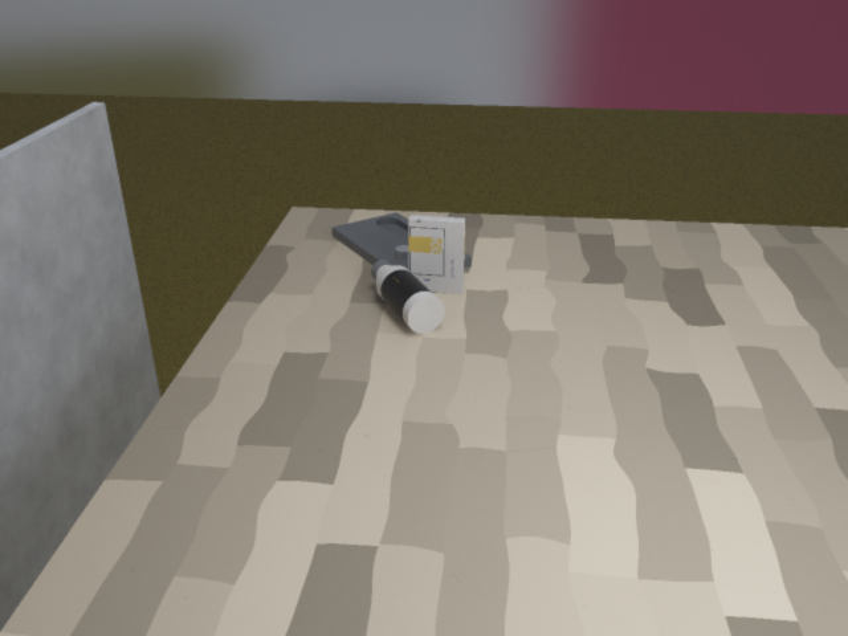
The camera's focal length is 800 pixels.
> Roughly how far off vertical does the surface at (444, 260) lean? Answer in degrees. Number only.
0
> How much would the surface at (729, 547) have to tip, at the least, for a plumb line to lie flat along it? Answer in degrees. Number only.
90
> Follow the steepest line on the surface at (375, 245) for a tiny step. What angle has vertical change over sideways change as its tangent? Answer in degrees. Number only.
0
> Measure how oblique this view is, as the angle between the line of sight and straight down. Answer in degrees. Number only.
61
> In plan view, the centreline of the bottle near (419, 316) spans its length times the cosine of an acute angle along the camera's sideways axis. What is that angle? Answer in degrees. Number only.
64
